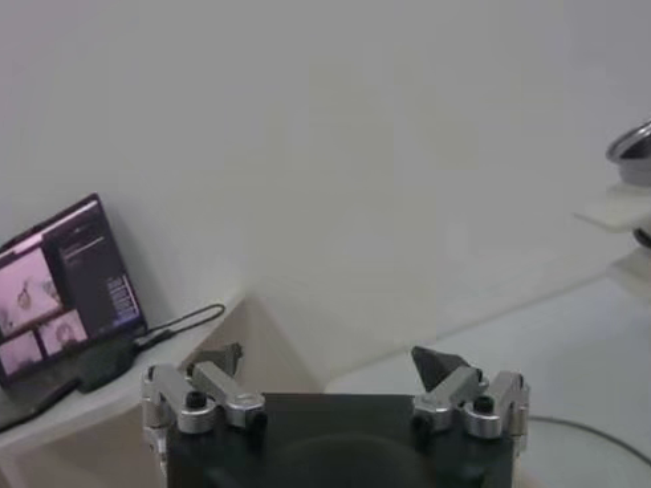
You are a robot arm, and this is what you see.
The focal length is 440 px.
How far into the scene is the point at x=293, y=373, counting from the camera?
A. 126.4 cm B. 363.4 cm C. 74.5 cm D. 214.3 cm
C
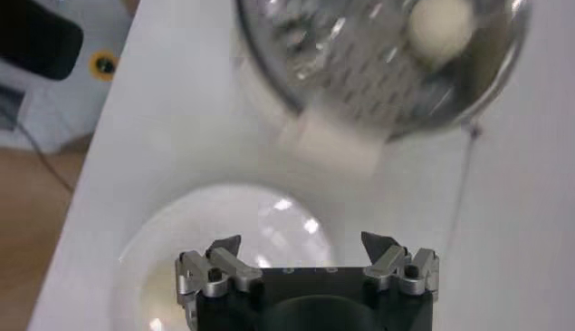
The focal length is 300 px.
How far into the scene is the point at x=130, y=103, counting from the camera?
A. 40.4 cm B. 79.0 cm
A
